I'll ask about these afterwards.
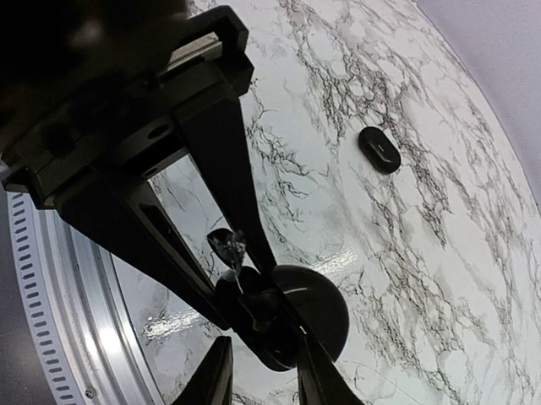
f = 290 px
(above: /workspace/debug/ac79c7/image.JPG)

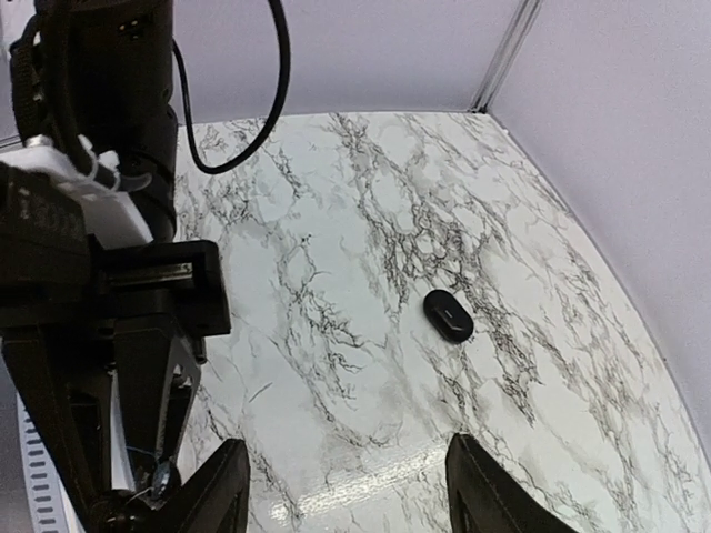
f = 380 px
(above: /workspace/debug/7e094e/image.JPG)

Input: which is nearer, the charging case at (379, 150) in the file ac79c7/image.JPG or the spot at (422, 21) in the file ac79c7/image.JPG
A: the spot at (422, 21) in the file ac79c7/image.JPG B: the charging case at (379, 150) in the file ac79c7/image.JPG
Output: B
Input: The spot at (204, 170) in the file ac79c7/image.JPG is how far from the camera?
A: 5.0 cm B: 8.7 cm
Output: B
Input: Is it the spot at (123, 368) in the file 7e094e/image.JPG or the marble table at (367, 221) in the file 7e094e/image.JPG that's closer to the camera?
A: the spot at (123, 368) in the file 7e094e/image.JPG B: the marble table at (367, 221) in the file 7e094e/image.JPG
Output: A
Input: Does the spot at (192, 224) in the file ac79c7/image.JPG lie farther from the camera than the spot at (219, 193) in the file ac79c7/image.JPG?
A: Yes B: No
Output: A
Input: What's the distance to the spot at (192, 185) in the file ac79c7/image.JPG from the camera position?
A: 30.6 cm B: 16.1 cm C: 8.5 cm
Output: A
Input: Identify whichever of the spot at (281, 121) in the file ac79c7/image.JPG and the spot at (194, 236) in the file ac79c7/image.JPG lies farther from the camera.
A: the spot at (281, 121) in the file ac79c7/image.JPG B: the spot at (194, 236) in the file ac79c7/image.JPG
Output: A
